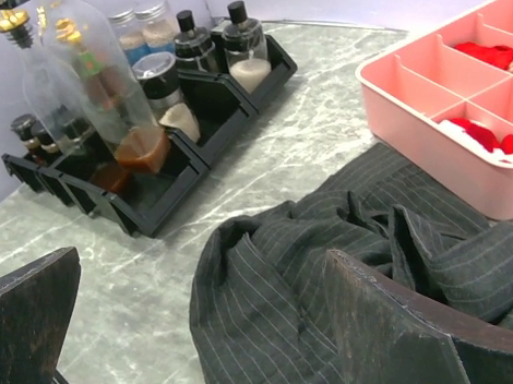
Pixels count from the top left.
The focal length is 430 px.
length estimate for the bottle at (x=245, y=43): 12.5 cm
the bottle at (x=245, y=43) measured width: 6.2 cm
sensor-to-pink tray at (x=421, y=83) distance: 49.6 cm
viewer distance to the dark striped cloth: 37.7 cm
